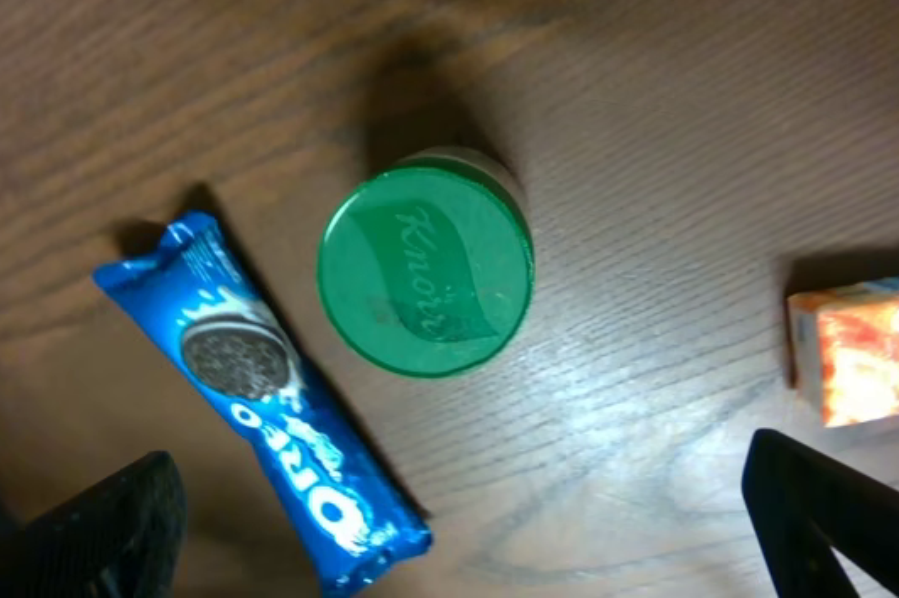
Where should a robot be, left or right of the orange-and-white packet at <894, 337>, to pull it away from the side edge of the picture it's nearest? left
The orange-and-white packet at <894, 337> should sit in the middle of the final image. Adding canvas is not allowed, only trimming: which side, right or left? left
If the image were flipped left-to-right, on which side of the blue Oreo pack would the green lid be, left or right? left
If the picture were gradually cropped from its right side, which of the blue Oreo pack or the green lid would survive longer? the blue Oreo pack
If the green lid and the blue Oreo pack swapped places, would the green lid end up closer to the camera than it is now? no
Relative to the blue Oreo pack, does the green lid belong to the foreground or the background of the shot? the foreground
